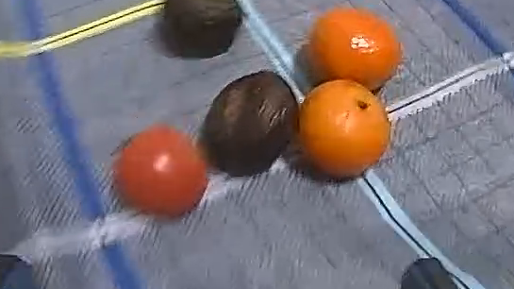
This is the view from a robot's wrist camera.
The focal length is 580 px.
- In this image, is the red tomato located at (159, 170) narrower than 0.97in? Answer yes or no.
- No
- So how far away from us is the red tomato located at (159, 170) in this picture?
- 210mm
